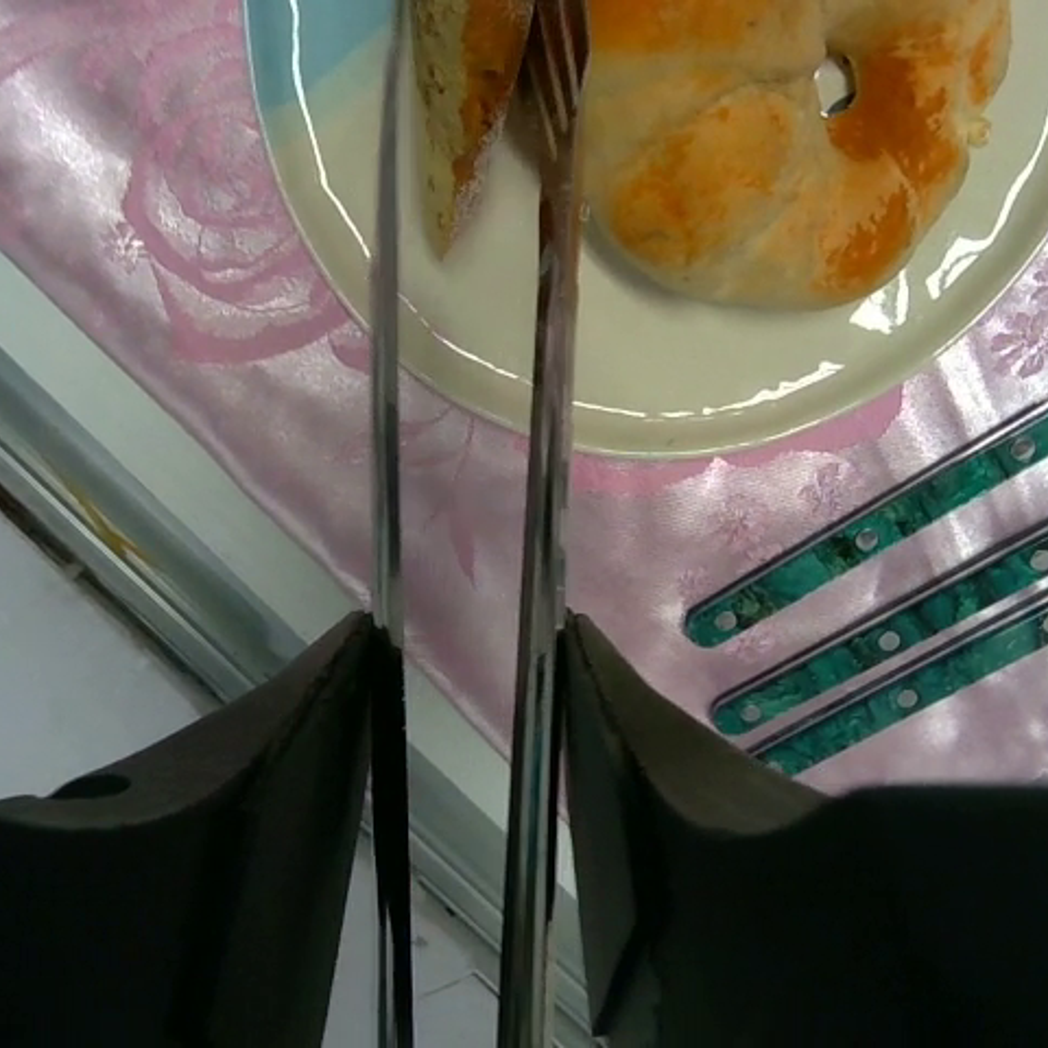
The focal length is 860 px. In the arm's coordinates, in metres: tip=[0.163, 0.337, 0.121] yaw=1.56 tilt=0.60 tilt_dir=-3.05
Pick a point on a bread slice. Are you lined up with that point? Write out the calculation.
Bread slice: pixel (468, 42)
Spot straight below the gripper: (508, 490)
Gap right in the image ≈ -0.006 m
Gap up in the image ≈ 0.104 m
Image right, in the arm's axes = (cos(yaw), sin(yaw)) = (cos(1.56), sin(1.56)) = (0.011, 1.000)
Image up, in the arm's axes = (-sin(yaw), cos(yaw)) = (-1.000, 0.011)
Move = gap right × image right + gap up × image up = -0.006 × (0.011, 1.000) + 0.104 × (-1.000, 0.011) = (-0.104, -0.005) m
Target = tip + move = (0.163, 0.337) + (-0.104, -0.005) = (0.059, 0.332) m
Distance to move = √((-0.104)² + (-0.005)²) = 0.104 m
Lined up (within 0.02 m)? 0.104 ≥ 0.02, so no
